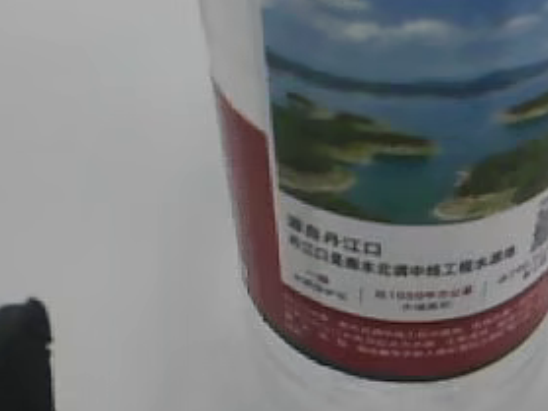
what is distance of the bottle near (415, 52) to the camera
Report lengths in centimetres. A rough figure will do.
11 centimetres.
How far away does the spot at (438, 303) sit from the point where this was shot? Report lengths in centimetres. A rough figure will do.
15 centimetres.
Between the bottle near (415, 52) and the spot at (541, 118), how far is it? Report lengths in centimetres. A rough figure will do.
2 centimetres.
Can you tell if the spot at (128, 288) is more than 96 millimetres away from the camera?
Yes.
